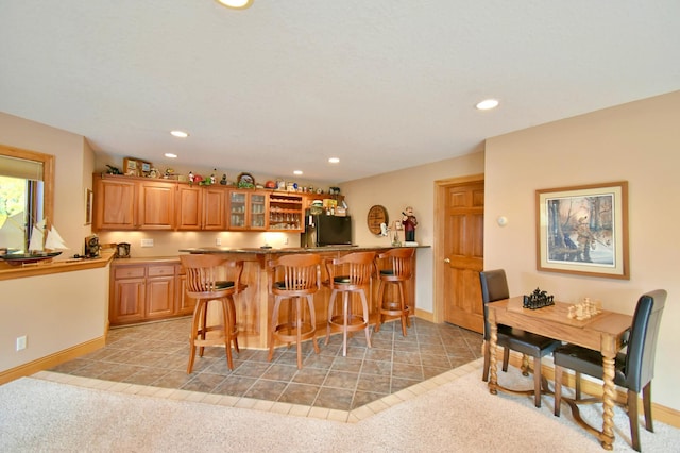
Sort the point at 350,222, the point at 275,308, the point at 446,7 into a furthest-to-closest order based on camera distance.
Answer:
the point at 350,222 → the point at 275,308 → the point at 446,7

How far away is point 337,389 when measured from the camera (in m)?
2.51

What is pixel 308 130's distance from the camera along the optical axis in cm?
310

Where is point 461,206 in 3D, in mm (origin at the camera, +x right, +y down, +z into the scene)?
(1786, -289, 4195)

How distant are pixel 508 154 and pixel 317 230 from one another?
3511 mm

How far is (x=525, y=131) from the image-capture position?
2.94 meters

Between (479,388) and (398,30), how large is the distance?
2.87 m

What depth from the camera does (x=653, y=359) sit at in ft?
6.82

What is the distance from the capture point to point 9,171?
2828mm

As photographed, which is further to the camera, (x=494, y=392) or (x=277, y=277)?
(x=277, y=277)

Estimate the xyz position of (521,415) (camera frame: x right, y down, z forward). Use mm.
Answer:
(1402, 1459, 2211)

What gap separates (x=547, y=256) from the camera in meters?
2.79

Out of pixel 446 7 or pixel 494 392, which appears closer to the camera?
pixel 446 7

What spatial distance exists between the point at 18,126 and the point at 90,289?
180cm

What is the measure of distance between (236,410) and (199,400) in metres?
0.38

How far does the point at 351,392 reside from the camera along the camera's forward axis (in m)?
2.46

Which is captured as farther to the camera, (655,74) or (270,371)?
(270,371)

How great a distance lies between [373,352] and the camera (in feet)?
10.8

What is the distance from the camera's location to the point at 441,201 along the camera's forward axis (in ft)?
14.5

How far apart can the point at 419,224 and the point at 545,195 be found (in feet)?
6.57

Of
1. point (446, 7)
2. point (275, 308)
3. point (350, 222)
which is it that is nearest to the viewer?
point (446, 7)

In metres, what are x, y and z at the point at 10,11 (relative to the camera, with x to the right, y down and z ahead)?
(-1.64, -1.07, 1.42)

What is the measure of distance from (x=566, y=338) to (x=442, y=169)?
2.78 meters
